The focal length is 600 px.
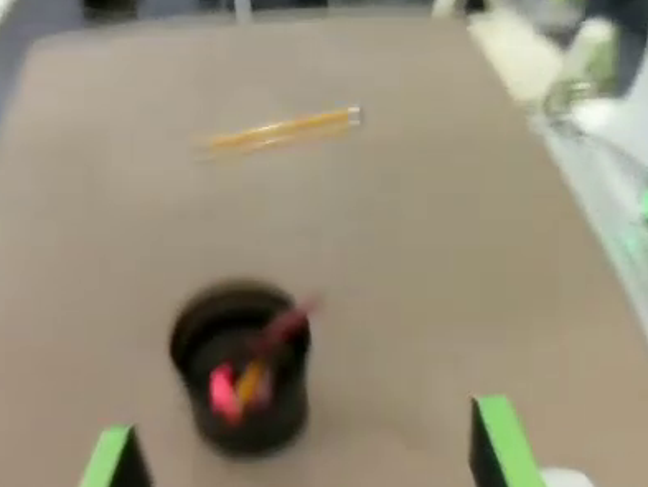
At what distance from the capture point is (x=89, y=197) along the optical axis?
545mm

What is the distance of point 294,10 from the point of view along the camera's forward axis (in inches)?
94.92

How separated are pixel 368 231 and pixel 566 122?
0.504m

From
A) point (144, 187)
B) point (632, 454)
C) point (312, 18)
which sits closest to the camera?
point (632, 454)

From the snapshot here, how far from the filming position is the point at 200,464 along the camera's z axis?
0.385 meters

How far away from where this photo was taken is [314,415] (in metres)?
0.414

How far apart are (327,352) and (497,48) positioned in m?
0.902

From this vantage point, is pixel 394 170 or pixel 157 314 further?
pixel 394 170

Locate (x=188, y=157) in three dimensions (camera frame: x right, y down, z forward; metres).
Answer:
(-0.134, -0.086, 0.584)

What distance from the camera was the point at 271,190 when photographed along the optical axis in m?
0.555

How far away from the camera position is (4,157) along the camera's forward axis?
1.908 feet

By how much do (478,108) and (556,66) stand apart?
21.97 inches

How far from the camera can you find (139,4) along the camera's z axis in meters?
2.671

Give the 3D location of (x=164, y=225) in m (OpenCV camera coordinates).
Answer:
(-0.143, -0.017, 0.524)

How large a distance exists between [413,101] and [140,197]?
315mm

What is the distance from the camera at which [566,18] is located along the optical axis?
2.570 meters

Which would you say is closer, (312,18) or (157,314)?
(157,314)

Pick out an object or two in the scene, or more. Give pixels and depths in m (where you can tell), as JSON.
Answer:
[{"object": "yellow-orange pencil", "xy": [281, 131], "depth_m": 0.612}, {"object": "black mesh pen holder", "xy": [243, 375]}]
